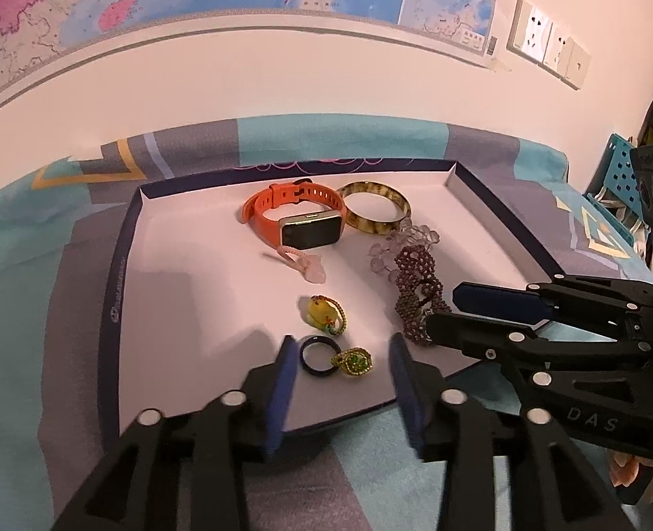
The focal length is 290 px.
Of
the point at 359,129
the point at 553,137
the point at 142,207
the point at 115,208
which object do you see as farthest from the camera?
the point at 553,137

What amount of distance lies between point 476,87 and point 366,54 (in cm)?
17.0

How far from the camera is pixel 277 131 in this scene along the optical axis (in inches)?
10.37

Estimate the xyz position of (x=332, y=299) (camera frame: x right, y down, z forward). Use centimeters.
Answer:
(0.4, 2.0, 17.3)

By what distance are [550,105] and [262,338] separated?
0.574 meters

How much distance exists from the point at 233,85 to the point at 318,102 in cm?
9.0

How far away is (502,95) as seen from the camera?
1.045ft

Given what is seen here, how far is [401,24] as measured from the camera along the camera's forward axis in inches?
8.82

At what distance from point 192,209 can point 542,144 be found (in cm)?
58.2

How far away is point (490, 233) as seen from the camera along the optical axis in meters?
0.241

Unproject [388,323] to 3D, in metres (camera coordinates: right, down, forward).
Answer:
(0.036, 0.034, 0.165)

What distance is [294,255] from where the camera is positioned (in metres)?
0.187

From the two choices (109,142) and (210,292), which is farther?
(109,142)

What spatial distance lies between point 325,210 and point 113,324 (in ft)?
0.559

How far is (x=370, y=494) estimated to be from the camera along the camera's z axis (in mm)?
101

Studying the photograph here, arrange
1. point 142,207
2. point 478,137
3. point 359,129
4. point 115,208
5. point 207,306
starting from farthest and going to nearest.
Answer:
point 478,137
point 359,129
point 115,208
point 142,207
point 207,306

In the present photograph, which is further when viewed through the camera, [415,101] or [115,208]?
[415,101]

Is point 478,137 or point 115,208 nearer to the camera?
point 115,208

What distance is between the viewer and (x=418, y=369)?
0.309 feet

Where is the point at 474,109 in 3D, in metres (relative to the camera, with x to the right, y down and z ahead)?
(0.202, -0.219, 0.326)

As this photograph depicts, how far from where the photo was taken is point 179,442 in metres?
0.063

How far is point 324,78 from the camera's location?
0.834 feet

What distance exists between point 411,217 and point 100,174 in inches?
11.93
